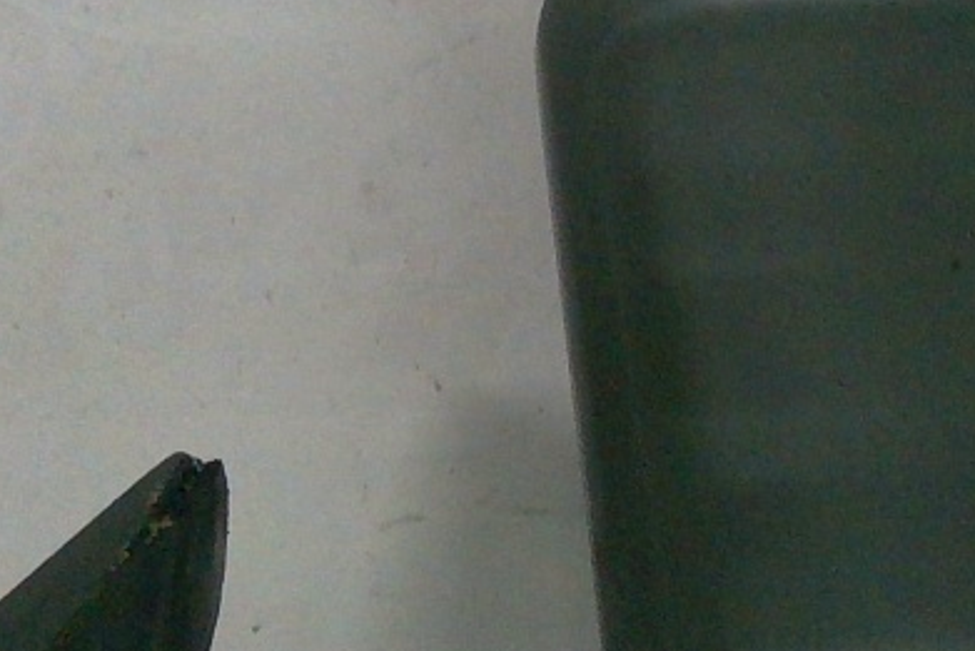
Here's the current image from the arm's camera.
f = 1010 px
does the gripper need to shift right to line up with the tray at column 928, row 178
yes
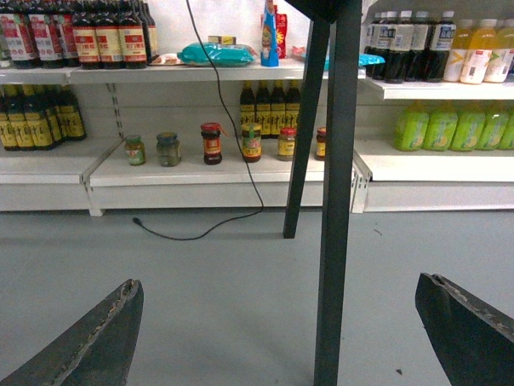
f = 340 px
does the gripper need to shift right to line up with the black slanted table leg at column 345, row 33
yes
